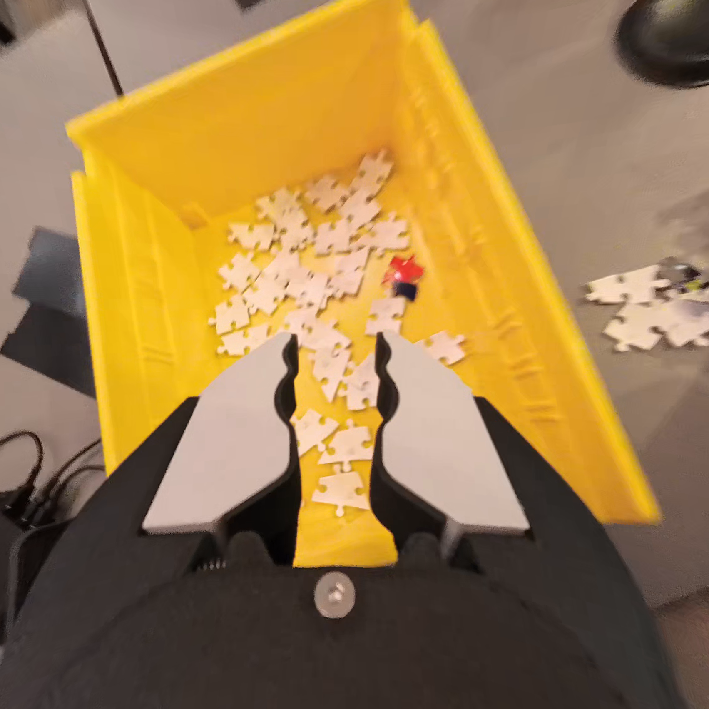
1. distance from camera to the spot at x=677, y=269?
9.4 in.
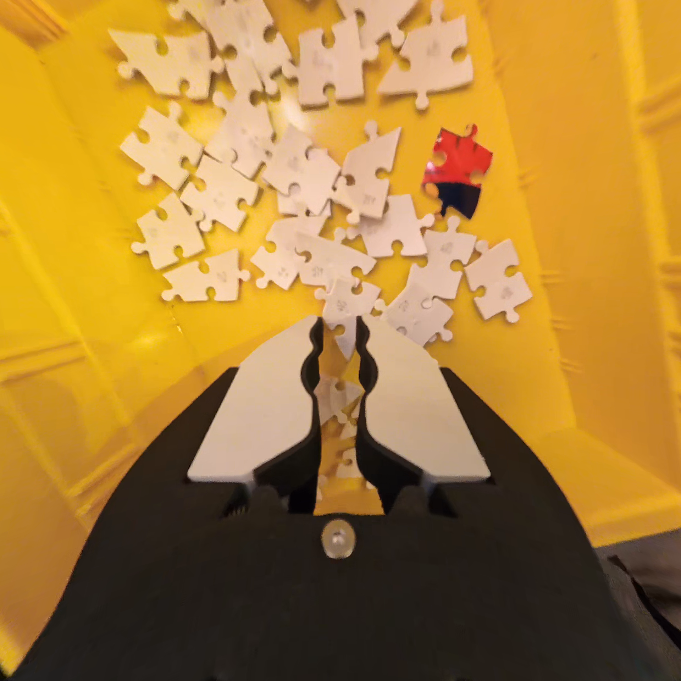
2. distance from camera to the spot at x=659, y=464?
4.6 in.
